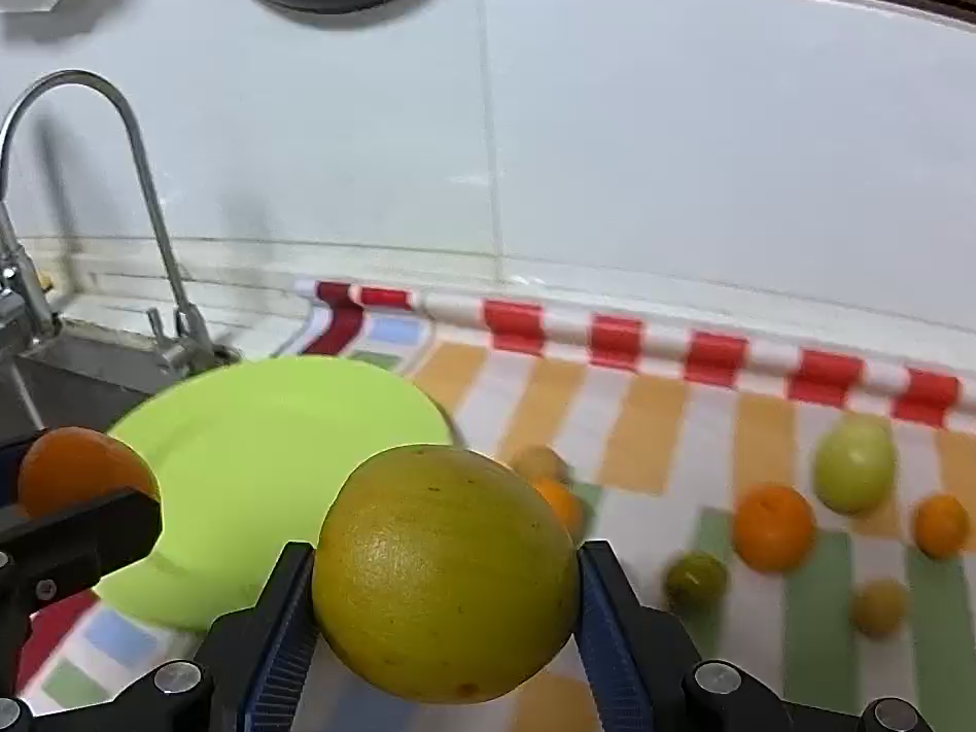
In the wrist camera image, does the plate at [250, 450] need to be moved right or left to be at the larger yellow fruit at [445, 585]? right
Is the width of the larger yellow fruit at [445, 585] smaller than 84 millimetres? yes
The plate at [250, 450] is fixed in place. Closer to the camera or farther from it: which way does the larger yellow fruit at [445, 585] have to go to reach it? farther
